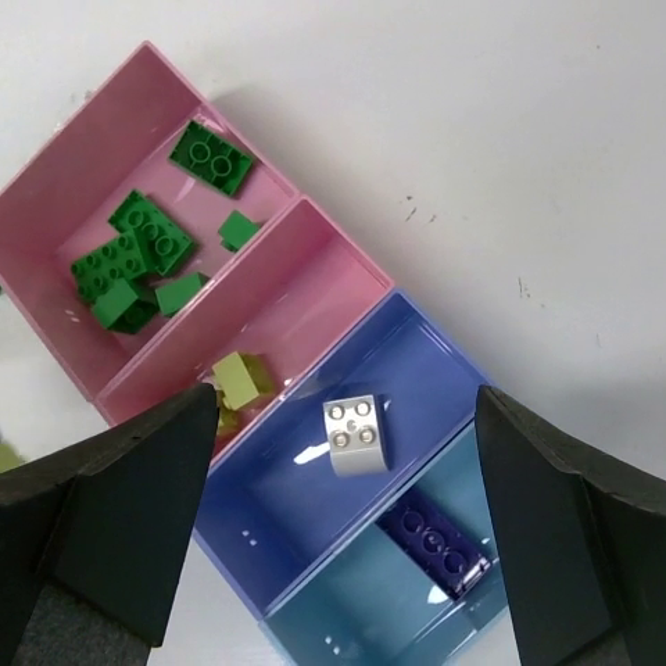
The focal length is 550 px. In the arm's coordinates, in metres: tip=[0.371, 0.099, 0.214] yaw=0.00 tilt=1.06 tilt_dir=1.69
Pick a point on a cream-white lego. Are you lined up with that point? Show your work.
Cream-white lego: at (355, 437)
Where the gripper would land, going straight down: (424, 413)
Offset right in the picture ~ -0.038 m
Offset up in the picture ~ -0.014 m
Picture right, in the arm's axes = (cos(yaw), sin(yaw)) = (cos(0.00), sin(0.00)) = (1.000, 0.000)
Picture up, in the arm's axes = (-sin(yaw), cos(yaw)) = (0.000, 1.000)
Move = offset right * picture right + offset up * picture up = -0.038 * (1.000, 0.000) + (-0.014) * (0.000, 1.000) = (-0.038, -0.014) m
Target = tip + move = (0.371, 0.099) + (-0.038, -0.014) = (0.333, 0.085) m
Length of the move = sqrt((-0.038)**2 + (-0.014)**2) = 0.040 m
Lined up (within 0.02 m)? 0.040 >= 0.02, so no
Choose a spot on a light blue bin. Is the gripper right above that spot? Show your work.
Light blue bin: at (353, 611)
Where the gripper would land, going straight down: (424, 413)
Offset right in the picture ~ -0.044 m
Offset up in the picture ~ -0.117 m
Picture right, in the arm's axes = (cos(yaw), sin(yaw)) = (cos(0.00), sin(0.00)) = (1.000, 0.000)
Picture up, in the arm's axes = (-sin(yaw), cos(yaw)) = (0.000, 1.000)
Move = offset right * picture right + offset up * picture up = -0.044 * (1.000, 0.000) + (-0.117) * (0.000, 1.000) = (-0.044, -0.117) m
Target = tip + move = (0.371, 0.099) + (-0.044, -0.117) = (0.327, -0.018) m
Length of the move = sqrt((-0.044)**2 + (-0.117)**2) = 0.125 m
Lined up (within 0.02 m)? 0.125 >= 0.02, so no
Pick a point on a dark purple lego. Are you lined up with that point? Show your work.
Dark purple lego: at (433, 544)
Where the gripper would land, going straight down: (424, 413)
Offset right in the picture ~ 0.005 m
Offset up in the picture ~ -0.075 m
Picture right, in the arm's axes = (cos(yaw), sin(yaw)) = (cos(0.00), sin(0.00)) = (1.000, 0.000)
Picture up, in the arm's axes = (-sin(yaw), cos(yaw)) = (0.000, 1.000)
Move = offset right * picture right + offset up * picture up = 0.005 * (1.000, 0.000) + (-0.075) * (0.000, 1.000) = (0.005, -0.075) m
Target = tip + move = (0.371, 0.099) + (0.005, -0.075) = (0.376, 0.024) m
Length of the move = sqrt(0.005**2 + (-0.075)**2) = 0.075 m
Lined up (within 0.02 m)? 0.075 >= 0.02, so no
